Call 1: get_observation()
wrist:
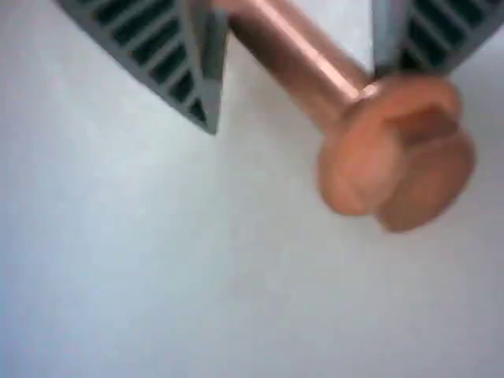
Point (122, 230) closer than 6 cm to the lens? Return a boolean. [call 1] False
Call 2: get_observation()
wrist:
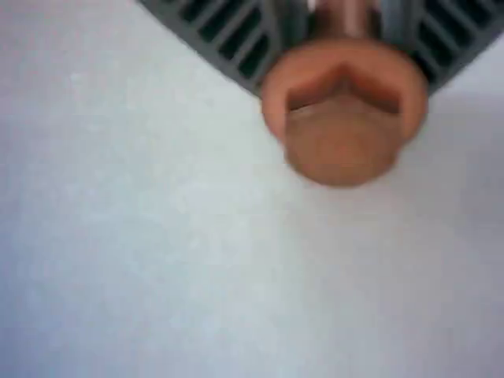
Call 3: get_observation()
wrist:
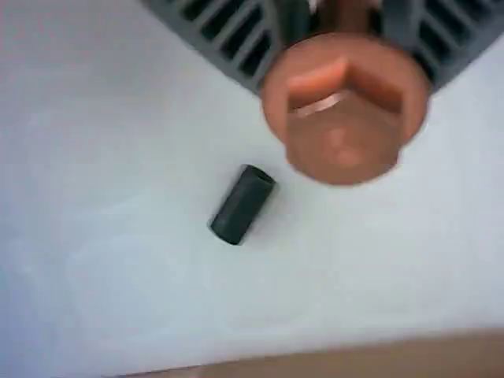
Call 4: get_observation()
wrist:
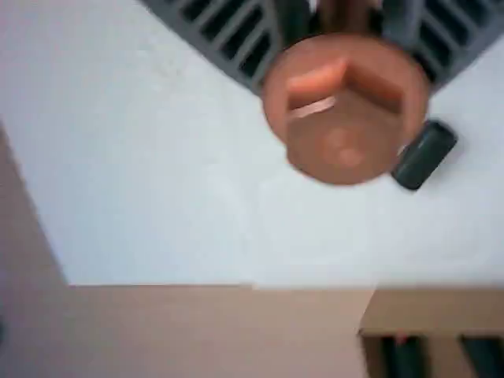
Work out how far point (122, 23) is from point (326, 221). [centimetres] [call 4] ~25.6 cm
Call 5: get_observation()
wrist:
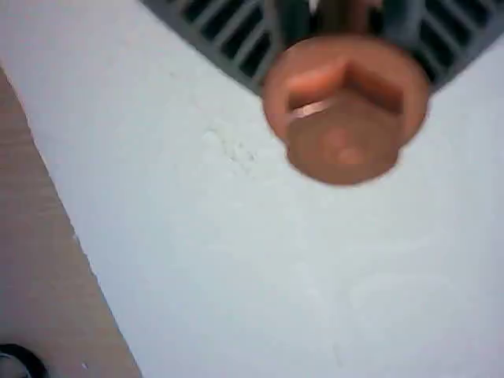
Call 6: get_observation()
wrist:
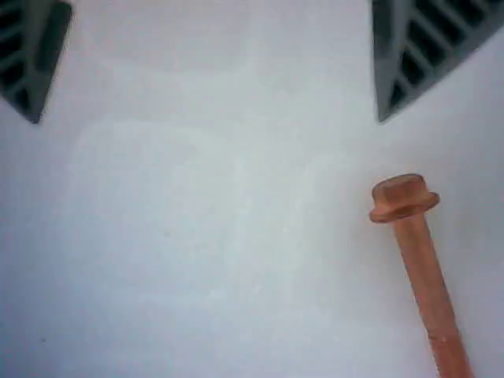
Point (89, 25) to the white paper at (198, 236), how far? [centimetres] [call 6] Roughly 15.0 cm in a straight line.
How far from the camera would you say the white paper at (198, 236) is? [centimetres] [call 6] Its depth is about 22.5 cm.
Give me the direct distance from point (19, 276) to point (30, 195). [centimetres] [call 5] It comes to 4.6 cm.
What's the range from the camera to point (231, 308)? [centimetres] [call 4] I'd say 33.1 cm.
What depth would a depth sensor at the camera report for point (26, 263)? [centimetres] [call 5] About 20.2 cm from the camera.
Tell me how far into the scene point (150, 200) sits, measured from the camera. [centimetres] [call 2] It's roughly 12.3 cm from the lens.
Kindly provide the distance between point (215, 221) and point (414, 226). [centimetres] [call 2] Somewhere around 7.3 cm.
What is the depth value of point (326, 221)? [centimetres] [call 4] The camera is 33.9 cm from point (326, 221).
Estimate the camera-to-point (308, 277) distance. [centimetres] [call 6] Its depth is about 22.6 cm.
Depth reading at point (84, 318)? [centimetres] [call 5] 20.9 cm from the camera.
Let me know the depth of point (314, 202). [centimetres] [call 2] That's 12.4 cm.
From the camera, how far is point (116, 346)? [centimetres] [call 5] Roughly 21.3 cm from the viewpoint.
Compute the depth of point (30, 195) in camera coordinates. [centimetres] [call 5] Its depth is about 20.4 cm.
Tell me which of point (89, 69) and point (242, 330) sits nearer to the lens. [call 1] Point (89, 69) sits closer.
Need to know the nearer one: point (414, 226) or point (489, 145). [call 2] Point (489, 145) is in front.
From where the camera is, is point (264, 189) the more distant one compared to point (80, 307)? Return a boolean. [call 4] True
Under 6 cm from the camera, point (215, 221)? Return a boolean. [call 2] False
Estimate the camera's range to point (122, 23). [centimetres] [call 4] I'd estimate 31.7 cm.
